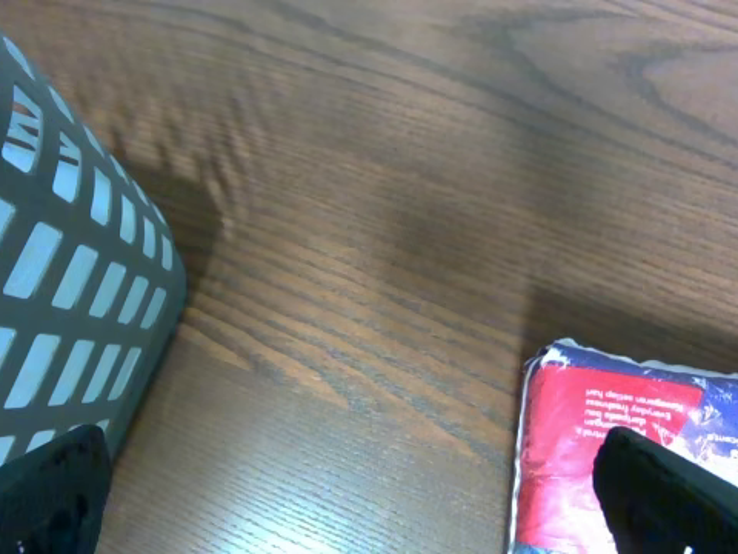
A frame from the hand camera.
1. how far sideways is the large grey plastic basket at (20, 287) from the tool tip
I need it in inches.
Looks like 4.0 inches left.
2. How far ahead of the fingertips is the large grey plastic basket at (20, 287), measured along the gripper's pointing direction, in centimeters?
The large grey plastic basket at (20, 287) is 6.5 centimeters ahead.
